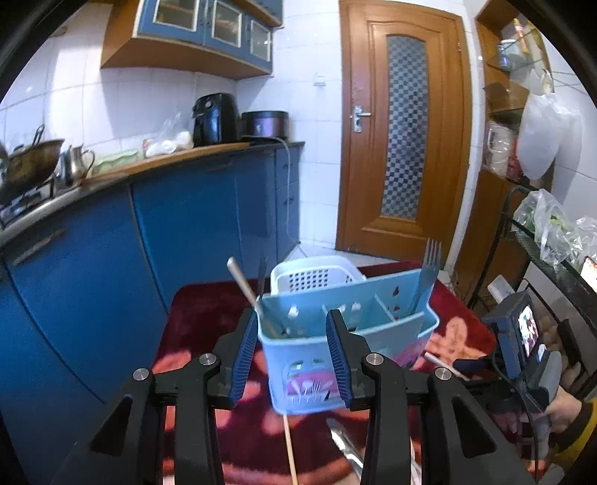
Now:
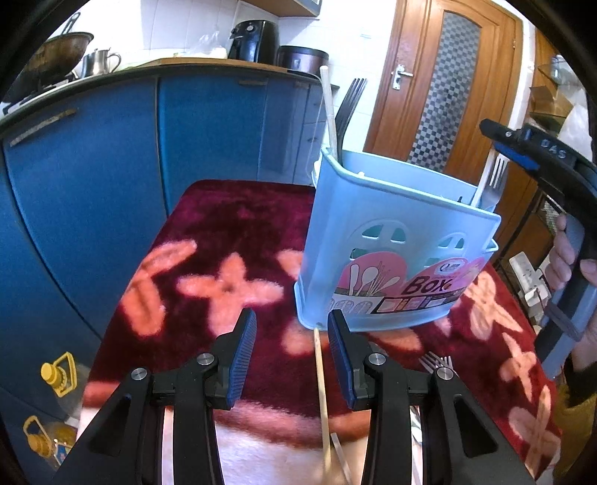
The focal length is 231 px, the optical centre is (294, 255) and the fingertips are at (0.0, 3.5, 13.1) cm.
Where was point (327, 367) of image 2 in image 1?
[295, 442]
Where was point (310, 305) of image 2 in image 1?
[277, 400]
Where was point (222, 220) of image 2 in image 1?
[207, 328]
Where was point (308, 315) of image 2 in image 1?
[278, 406]
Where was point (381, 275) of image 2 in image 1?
[316, 382]
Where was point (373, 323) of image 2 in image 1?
[330, 403]
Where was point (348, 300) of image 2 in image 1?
[300, 398]
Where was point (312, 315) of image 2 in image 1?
[281, 405]
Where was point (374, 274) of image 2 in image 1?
[310, 383]
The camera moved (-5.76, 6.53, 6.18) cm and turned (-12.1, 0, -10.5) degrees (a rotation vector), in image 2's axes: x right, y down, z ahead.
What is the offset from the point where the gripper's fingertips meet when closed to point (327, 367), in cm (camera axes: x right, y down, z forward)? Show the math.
Same point in image 1: (295, 442)
Lens distortion: too large to triangulate
Depth ~ 16.7 cm
Right of the camera ~ 2.7 cm
Down from the camera ~ 9.0 cm
From the fingertips = (right, down, depth) - fingertips = (2.7, 9.0, 16.7) - (0.0, 3.5, 13.1) = (2.7, 5.5, 3.6) cm
Between the fingers? no
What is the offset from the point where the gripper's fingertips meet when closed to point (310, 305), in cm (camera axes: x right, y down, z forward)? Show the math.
Same point in image 1: (277, 400)
Lens distortion: too large to triangulate
Depth ~ 18.8 cm
Right of the camera = (x - centre x) * depth / focal length = (310 - 294) * 18.8 / 231 = 1.3 cm
Down from the camera = (y - centre y) * depth / focal length = (305 - 255) * 18.8 / 231 = 4.1 cm
From the fingertips = (right, down, depth) - fingertips = (1.3, 4.1, 18.8) - (0.0, 3.5, 13.1) = (1.3, 0.6, 5.7) cm
Between the fingers? no
